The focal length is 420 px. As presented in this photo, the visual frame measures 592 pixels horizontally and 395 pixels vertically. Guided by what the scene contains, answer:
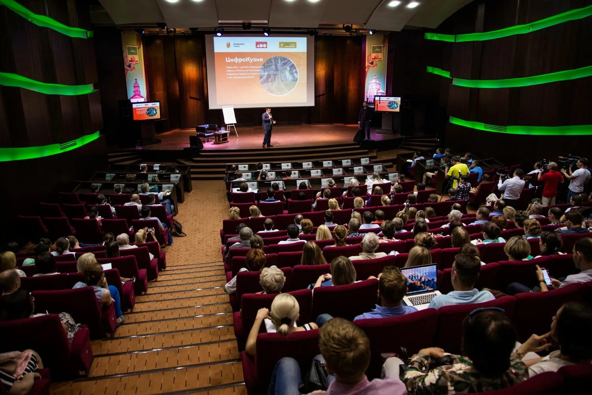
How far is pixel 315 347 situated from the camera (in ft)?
8.06

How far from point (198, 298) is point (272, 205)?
324 cm

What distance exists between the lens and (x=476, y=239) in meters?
5.22

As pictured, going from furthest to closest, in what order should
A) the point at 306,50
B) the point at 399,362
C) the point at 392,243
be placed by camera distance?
the point at 306,50 → the point at 392,243 → the point at 399,362

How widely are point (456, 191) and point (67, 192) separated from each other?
8.67 m

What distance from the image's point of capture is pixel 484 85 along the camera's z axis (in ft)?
42.3

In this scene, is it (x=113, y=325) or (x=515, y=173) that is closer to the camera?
(x=113, y=325)

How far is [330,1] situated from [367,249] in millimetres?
12026

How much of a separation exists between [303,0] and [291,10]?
60 cm

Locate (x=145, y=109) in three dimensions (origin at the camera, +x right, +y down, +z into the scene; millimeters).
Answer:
(-5383, -3146, 14875)

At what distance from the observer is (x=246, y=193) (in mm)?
9172

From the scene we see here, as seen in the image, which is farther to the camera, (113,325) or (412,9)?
(412,9)

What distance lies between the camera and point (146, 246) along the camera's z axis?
228 inches

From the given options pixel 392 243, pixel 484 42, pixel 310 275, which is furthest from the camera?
pixel 484 42

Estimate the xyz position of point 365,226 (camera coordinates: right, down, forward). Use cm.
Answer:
(98, 40, 589)

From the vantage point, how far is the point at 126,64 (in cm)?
1602

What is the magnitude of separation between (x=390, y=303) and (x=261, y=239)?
2260 mm

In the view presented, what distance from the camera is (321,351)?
72.6 inches

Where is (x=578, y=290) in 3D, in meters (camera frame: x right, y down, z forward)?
(2.05, 0.67, 3.03)

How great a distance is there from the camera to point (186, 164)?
44.3ft

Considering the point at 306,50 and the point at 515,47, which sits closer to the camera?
the point at 515,47

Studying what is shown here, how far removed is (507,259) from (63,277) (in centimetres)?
471

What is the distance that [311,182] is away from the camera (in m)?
10.7
